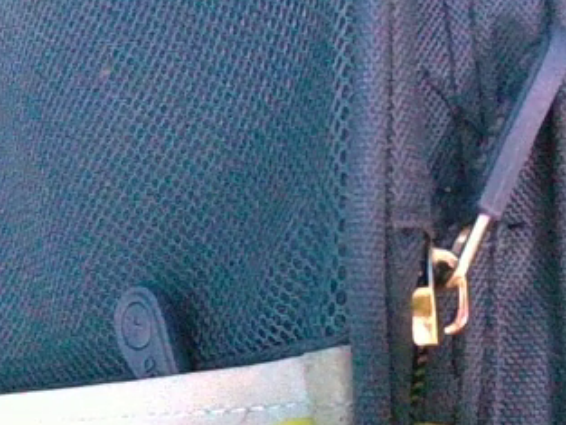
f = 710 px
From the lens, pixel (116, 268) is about 12.6 cm away.
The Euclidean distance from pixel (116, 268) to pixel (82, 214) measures 1.3 cm.
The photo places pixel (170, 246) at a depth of 11.7 cm.
